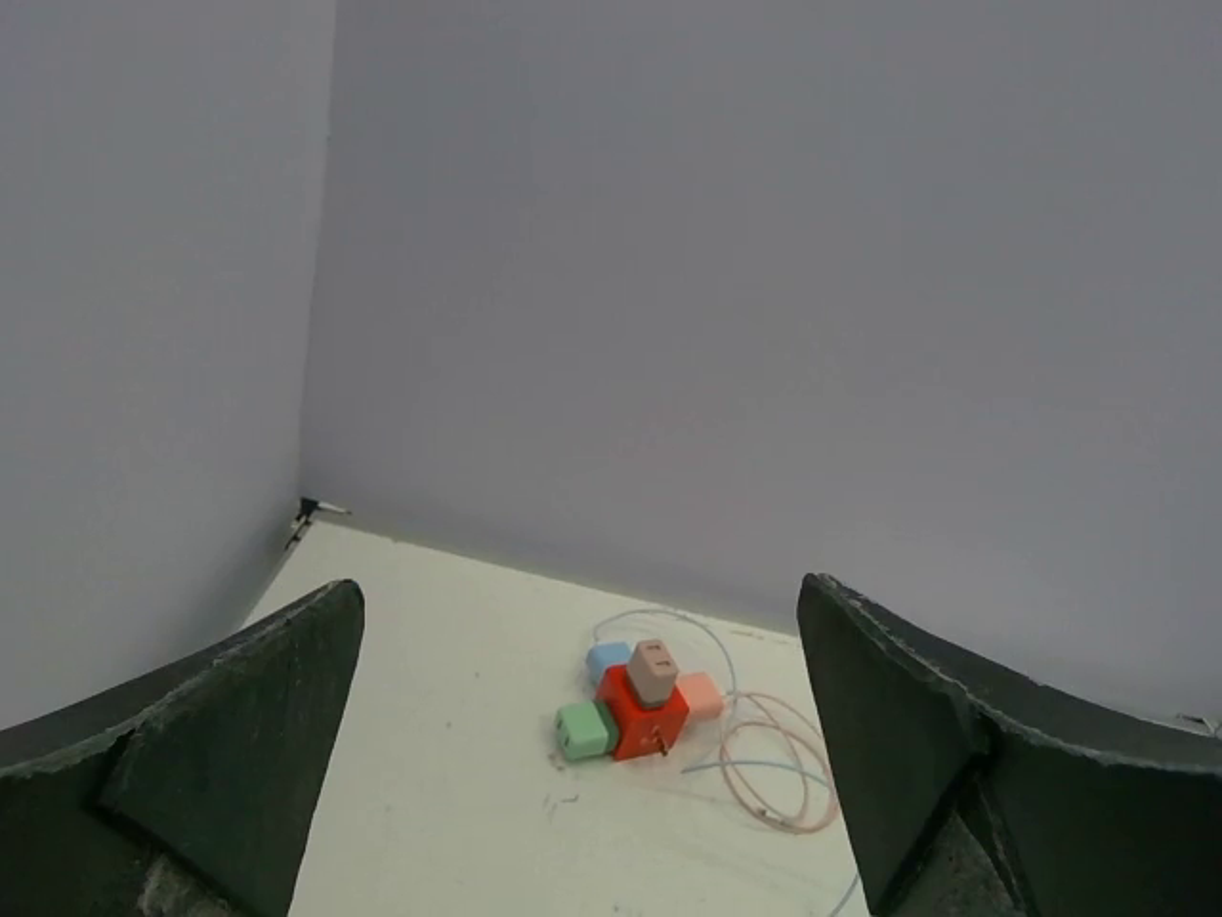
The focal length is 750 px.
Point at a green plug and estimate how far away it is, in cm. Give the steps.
Pixel: (581, 732)
Edges: (582, 701), (591, 758)
Size in pixels = √((591 − 582)² + (758 − 701)²) = 58 px
True size ≈ 4.7 cm
Distance = focal length × true size / size in pixels = 750 × 4.7 / 58 = 60.8 cm
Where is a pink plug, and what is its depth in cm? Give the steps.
Pixel: (703, 698)
Edges: (694, 674), (709, 719)
Size in pixels = √((709 − 694)² + (719 − 674)²) = 47 px
True size ≈ 4.2 cm
Distance = focal length × true size / size in pixels = 750 × 4.2 / 47 = 67.0 cm
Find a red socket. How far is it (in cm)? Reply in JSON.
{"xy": [646, 719], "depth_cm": 62.8}
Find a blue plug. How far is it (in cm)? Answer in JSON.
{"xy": [608, 660], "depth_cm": 69.8}
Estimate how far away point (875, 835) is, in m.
0.109
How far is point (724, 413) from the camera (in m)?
0.768
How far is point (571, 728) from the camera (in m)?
0.623
